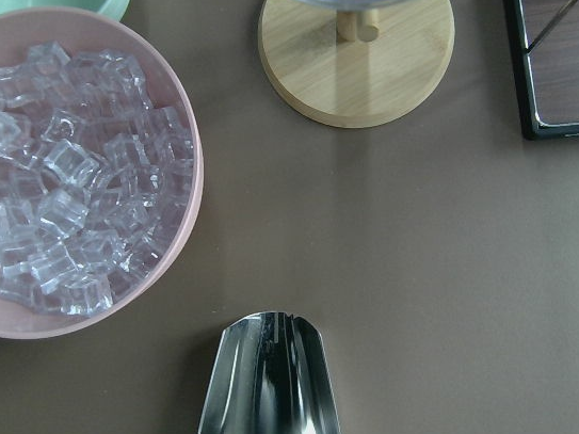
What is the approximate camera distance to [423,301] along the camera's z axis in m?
0.360

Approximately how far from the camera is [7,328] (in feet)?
0.989

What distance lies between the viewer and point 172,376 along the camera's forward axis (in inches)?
14.57

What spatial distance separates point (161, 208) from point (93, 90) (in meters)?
0.098

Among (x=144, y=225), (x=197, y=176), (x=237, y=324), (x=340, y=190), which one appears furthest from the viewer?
(x=340, y=190)

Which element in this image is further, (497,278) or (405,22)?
(405,22)

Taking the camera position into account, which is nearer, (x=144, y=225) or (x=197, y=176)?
(x=197, y=176)

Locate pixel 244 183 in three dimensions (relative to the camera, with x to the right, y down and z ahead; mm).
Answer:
(-35, -26, 385)

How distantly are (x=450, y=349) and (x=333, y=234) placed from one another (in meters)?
0.120

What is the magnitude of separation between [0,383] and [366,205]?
31.3 cm

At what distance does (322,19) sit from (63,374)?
1.111 feet

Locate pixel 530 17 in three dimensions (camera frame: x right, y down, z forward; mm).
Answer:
(183, -151, 370)

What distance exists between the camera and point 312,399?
335 mm

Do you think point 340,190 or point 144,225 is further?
point 340,190

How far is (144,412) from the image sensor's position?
1.209ft

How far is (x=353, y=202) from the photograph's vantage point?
375 millimetres

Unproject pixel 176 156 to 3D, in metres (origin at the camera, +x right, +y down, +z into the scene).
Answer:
(-0.075, -0.040, 0.329)

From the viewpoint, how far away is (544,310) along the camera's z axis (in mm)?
350

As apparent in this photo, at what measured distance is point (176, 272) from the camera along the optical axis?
0.381 metres

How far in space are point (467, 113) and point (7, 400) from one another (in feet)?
1.362

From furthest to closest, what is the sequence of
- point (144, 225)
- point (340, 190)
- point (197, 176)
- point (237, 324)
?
point (340, 190)
point (237, 324)
point (144, 225)
point (197, 176)

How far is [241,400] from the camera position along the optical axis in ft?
1.112

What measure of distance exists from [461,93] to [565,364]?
213 millimetres
